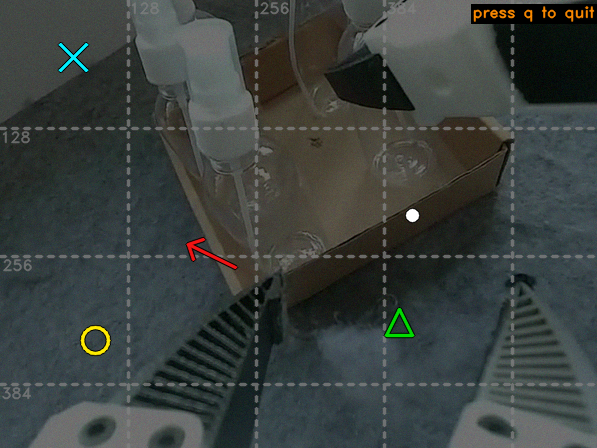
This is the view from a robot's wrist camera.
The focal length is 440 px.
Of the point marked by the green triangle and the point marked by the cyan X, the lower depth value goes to the point marked by the green triangle.
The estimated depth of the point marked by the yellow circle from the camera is 26.1 cm.
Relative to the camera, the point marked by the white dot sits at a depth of 21.8 cm.
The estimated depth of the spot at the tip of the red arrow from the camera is 27.8 cm.
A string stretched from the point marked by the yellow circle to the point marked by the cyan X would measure 26.6 cm.
